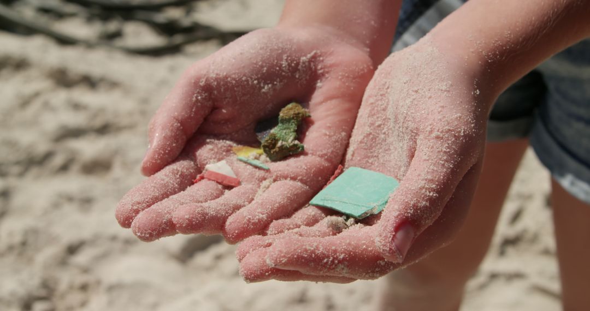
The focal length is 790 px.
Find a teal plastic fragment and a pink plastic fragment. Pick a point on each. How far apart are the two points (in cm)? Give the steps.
Teal plastic fragment: pixel (358, 193), depth ≈ 31.1 cm
Pink plastic fragment: pixel (221, 178), depth ≈ 32.3 cm
Offset in the image plane ≈ 5.5 cm
Depth offset = 32.3 - 31.1 = 1.2 cm
Total distance = √(offset in the image plane² + depth offset²) = √(5.5² + 1.2²) = 5.6 cm
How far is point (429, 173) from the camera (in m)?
0.275
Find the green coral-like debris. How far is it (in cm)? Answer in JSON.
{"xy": [285, 133], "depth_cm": 33.5}
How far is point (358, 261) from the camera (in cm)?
27.5
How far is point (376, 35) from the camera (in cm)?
36.2
